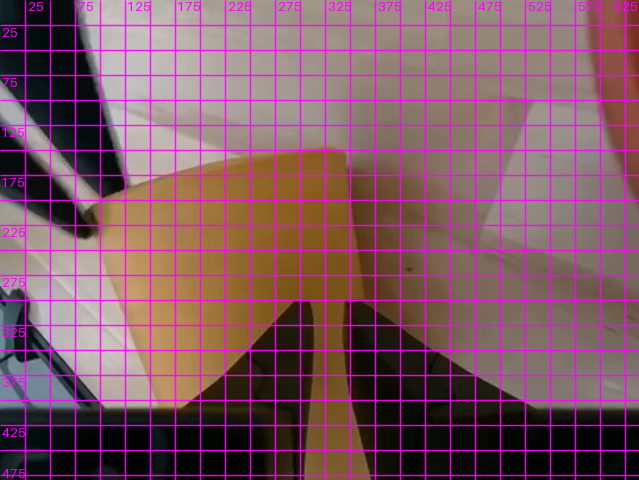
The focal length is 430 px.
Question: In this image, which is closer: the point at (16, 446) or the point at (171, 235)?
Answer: The point at (16, 446) is closer to the camera.

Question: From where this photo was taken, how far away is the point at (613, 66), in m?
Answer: Somewhere near 0.115 m.

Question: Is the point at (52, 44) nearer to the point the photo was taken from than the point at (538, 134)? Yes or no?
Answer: yes

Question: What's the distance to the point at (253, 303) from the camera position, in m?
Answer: The depth is 0.114 m.

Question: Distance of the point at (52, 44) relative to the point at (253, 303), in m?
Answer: Roughly 0.080 m in a straight line.

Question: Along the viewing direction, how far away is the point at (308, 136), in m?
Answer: 0.175 m or so.

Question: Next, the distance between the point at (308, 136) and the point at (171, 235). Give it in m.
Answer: ~0.085 m

